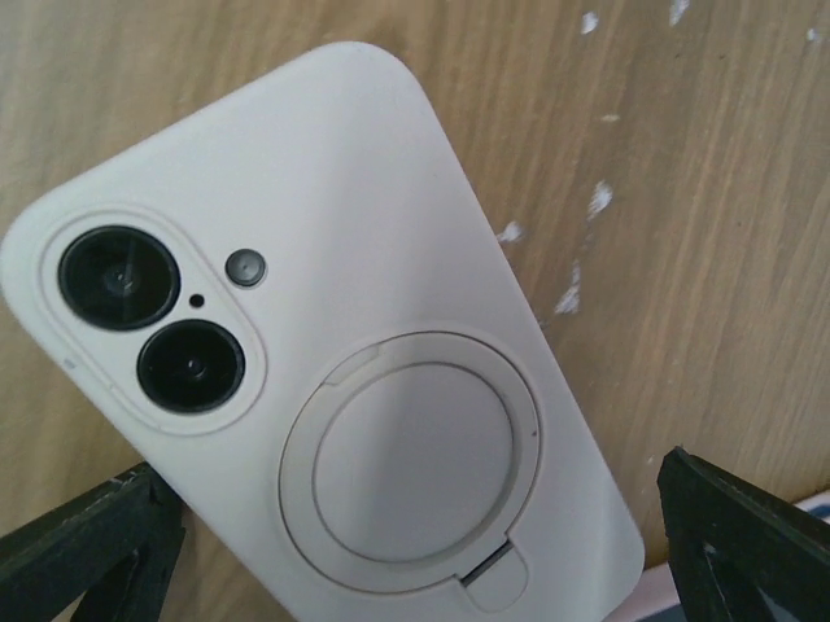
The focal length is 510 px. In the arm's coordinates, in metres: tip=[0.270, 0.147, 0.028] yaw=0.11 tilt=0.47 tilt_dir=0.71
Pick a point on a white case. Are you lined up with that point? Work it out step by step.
White case: pixel (402, 467)
Going straight down, the gripper lands at: (409, 474)
Offset right in the picture ≈ -0.001 m
Offset up in the picture ≈ 0.001 m
Picture right, in the arm's axes = (cos(yaw), sin(yaw)) = (cos(0.11), sin(0.11)) = (0.994, 0.110)
Picture up, in the arm's axes = (-sin(yaw), cos(yaw)) = (-0.110, 0.994)
Move = offset right · picture right + offset up · picture up = -0.001 · (0.994, 0.110) + 0.001 · (-0.110, 0.994) = (-0.001, 0.001) m
New position = tip + move = (0.270, 0.147) + (-0.001, 0.001) = (0.269, 0.148) m
Length of the move = √((-0.001)² + 0.001²) = 0.001 m
Lined up (within 0.02 m)? 0.001 < 0.02, so yes
